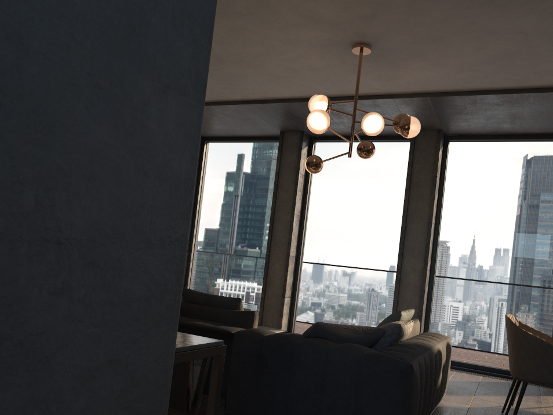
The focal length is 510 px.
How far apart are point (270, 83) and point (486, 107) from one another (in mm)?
2384

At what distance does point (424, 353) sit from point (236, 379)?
119cm

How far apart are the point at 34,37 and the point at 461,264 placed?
662 cm

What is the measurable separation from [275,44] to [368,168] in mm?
2895

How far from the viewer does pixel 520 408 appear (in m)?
4.44

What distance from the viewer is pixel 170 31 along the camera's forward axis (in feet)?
2.49

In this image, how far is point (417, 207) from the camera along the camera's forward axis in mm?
6649

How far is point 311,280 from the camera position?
291 inches

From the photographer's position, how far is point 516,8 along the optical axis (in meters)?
3.84

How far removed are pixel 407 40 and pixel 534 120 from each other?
235 centimetres

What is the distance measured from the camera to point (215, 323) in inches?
135

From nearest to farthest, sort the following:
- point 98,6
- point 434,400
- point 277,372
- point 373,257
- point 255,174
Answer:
1. point 98,6
2. point 277,372
3. point 434,400
4. point 373,257
5. point 255,174

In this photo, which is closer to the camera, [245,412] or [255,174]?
[245,412]

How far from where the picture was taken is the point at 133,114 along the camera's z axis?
69cm

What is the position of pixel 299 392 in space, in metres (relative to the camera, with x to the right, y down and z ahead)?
(0.14, 1.08, 2.90)

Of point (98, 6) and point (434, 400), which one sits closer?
point (98, 6)

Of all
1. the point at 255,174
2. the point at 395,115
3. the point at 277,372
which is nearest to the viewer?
the point at 277,372

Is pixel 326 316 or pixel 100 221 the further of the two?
pixel 326 316

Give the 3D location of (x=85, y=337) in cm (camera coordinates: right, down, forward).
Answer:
(-24, 16, 63)

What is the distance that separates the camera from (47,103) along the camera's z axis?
1.88 ft

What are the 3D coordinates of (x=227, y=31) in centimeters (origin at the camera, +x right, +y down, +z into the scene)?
(-44, -157, 474)

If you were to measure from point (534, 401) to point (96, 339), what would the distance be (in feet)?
17.3

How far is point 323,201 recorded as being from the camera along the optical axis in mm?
7499
